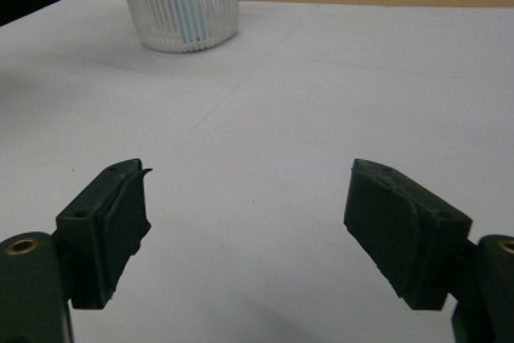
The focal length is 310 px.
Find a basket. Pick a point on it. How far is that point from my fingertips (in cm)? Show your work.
Where the fingertips would meet: at (245, 189), depth: about 11.2 cm
Basket: at (182, 23), depth: about 31.3 cm
Ahead = object depth - fingertip depth = 31.3 - 11.2 = 20.1 cm
Right of the fingertips: about -4.8 cm
Down from the fingertips: about -15.6 cm
Straight-line distance = sqrt(ahead^2 + right^2 + down^2) = sqrt(20.1^2 + (-4.8)^2 + (-15.6)^2) = 25.9 cm
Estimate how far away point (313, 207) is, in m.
0.174
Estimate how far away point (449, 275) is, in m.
0.073
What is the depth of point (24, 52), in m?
0.422
